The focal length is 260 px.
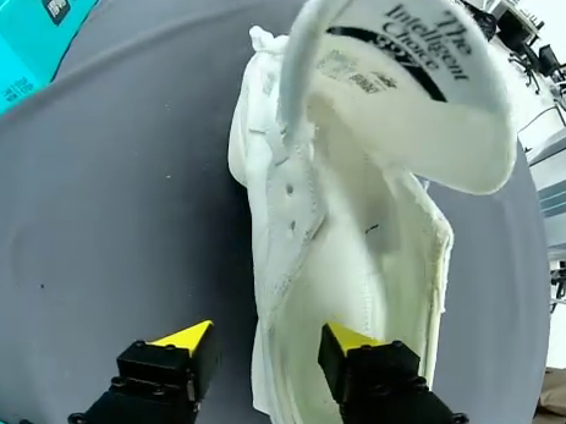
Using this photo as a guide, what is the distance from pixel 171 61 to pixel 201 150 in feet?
0.376

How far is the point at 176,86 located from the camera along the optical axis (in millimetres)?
200

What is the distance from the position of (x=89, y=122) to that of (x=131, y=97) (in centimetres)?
4.7

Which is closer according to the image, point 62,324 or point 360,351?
point 360,351

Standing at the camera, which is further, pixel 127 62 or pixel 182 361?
pixel 127 62

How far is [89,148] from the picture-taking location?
0.173 m

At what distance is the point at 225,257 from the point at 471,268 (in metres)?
0.226

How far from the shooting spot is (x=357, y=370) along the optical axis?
0.071 metres

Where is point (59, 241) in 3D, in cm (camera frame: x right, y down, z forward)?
(-18.1, 2.1, 15.0)

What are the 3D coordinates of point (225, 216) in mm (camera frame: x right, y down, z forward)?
(-40, 3, 177)

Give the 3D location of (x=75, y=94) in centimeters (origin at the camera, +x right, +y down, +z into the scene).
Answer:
(-21.5, -12.9, 18.4)

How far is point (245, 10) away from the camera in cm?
24.2

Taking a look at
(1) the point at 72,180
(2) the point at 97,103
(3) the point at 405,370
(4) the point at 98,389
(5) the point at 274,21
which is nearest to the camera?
(3) the point at 405,370

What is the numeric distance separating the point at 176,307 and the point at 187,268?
0.093ft

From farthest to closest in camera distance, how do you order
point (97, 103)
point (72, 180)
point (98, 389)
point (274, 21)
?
1. point (274, 21)
2. point (97, 103)
3. point (72, 180)
4. point (98, 389)

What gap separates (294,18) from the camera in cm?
24.7

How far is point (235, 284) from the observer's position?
0.166 m

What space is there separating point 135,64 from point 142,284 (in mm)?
216

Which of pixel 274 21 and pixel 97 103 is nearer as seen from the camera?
pixel 97 103

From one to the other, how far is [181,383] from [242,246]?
0.113 meters

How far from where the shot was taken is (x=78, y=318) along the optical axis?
5.46 inches

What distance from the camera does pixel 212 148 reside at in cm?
18.8

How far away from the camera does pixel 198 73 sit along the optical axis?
20.6 centimetres
